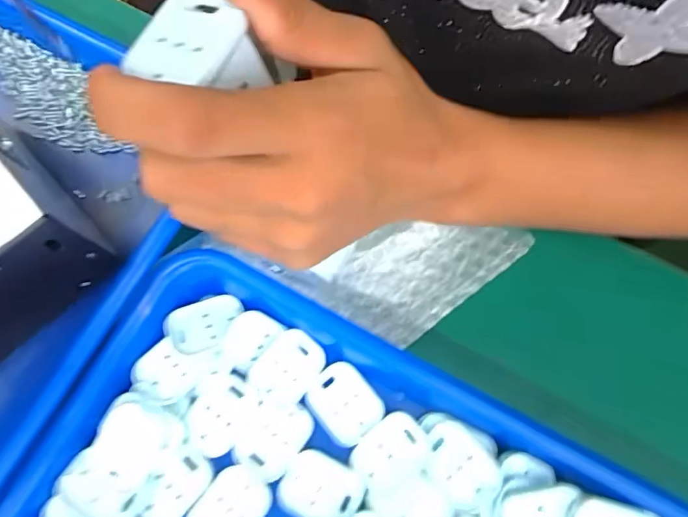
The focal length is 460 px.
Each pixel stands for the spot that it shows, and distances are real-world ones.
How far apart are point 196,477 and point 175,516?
0.063 ft

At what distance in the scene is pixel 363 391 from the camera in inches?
9.70

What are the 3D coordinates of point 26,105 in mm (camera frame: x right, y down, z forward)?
(-197, -95, 289)

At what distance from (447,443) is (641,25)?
0.194 metres

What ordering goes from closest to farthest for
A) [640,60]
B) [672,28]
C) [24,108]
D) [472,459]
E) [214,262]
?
[672,28] → [640,60] → [472,459] → [214,262] → [24,108]

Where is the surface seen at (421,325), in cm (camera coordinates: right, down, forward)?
(4.3, 3.8, 26.0)

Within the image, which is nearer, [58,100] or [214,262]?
[214,262]

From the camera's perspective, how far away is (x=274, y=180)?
148 millimetres

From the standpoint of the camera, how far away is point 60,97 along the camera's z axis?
0.952 ft

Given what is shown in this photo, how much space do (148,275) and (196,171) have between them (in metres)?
0.116

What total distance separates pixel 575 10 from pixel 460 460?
0.200 m

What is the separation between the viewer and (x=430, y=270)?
27.0 cm

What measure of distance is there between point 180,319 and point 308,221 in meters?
0.123

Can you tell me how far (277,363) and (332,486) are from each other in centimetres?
6.7

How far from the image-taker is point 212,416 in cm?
24.0

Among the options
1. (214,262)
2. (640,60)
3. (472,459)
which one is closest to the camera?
(640,60)

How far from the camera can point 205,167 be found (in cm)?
14.6

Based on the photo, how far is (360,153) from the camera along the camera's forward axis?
0.154 meters

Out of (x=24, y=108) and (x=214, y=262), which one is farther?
(x=24, y=108)

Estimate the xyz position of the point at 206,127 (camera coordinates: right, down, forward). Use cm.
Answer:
(-3.6, -3.4, 12.1)

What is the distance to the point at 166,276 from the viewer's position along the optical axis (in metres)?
0.245

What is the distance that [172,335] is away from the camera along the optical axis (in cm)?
24.4

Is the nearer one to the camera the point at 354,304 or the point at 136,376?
the point at 136,376
